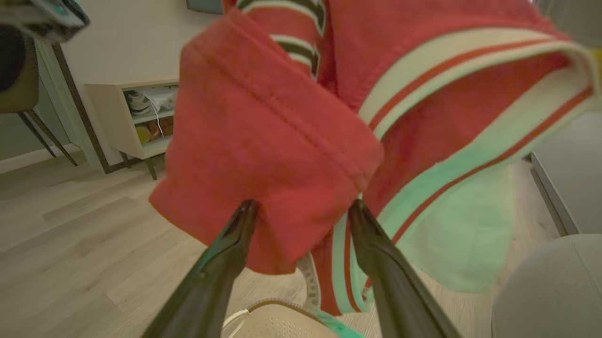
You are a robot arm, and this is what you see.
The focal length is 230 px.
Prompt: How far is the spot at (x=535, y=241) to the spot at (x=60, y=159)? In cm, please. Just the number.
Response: 279

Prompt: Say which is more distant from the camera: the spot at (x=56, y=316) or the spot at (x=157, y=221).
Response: spot at (x=157, y=221)

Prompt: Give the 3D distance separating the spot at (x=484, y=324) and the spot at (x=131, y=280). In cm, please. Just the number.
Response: 101

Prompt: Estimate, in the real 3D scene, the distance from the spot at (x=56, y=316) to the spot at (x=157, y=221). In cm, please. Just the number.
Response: 43

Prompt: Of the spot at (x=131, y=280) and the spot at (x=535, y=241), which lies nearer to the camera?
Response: spot at (x=131, y=280)

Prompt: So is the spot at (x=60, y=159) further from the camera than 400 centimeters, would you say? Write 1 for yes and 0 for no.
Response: 0

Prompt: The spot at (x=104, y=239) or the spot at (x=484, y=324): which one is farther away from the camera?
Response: spot at (x=104, y=239)

